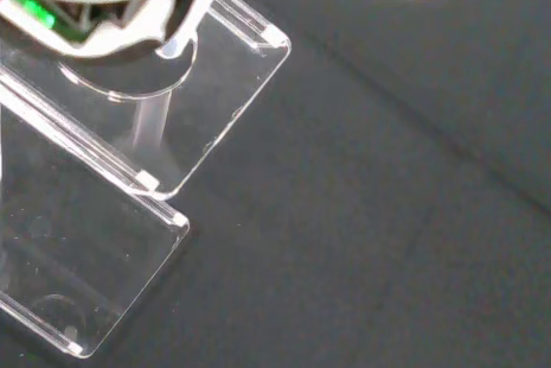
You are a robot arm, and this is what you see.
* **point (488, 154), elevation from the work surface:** 0 cm
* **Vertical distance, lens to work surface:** 37 cm
